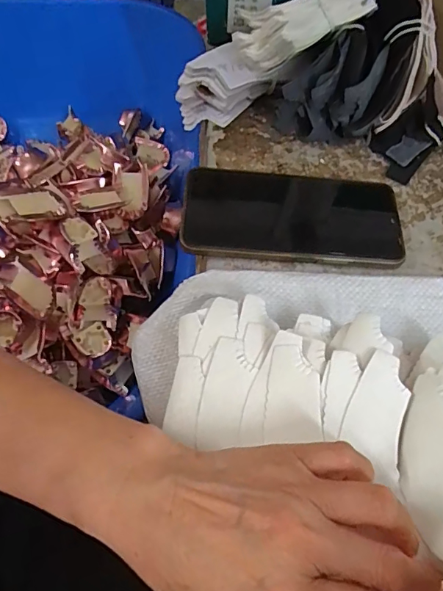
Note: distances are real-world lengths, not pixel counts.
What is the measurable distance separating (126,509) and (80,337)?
0.249m

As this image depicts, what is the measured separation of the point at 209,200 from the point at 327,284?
0.128 metres

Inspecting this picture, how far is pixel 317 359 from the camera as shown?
25.5 centimetres

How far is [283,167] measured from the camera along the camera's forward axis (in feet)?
1.234

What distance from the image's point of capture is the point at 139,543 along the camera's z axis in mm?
198

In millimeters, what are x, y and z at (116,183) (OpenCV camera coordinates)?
(-108, -117, 471)

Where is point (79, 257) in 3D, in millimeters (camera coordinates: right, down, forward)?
(-129, -35, 420)

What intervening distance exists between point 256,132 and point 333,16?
4.35 inches

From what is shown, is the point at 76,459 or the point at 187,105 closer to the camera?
the point at 76,459

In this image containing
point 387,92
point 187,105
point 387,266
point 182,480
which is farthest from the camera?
point 187,105

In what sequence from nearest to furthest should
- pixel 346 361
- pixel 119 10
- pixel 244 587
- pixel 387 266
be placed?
pixel 244 587 → pixel 346 361 → pixel 387 266 → pixel 119 10

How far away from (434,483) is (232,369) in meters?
0.119

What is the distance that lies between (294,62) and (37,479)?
1.202 feet

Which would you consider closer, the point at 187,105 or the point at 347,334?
the point at 347,334

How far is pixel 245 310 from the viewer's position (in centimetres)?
27.5

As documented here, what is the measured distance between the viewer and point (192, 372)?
0.268m

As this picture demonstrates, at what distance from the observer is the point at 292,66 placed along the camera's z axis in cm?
39.0

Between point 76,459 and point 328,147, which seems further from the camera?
point 328,147

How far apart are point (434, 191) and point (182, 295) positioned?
0.754 feet

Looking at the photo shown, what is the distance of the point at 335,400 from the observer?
0.807 ft

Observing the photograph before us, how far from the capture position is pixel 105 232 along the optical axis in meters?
0.448

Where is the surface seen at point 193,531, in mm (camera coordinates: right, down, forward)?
(-11, 98, 193)

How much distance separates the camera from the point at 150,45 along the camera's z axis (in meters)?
0.705
